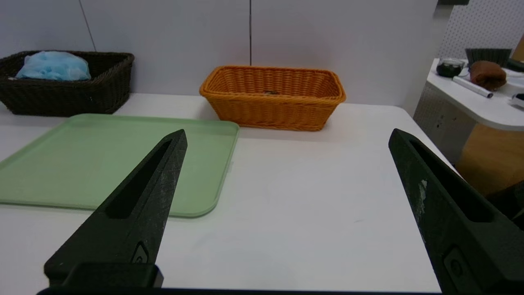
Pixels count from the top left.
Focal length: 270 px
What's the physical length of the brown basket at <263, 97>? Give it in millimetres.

270 mm.

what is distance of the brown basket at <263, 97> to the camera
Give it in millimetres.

501 mm.

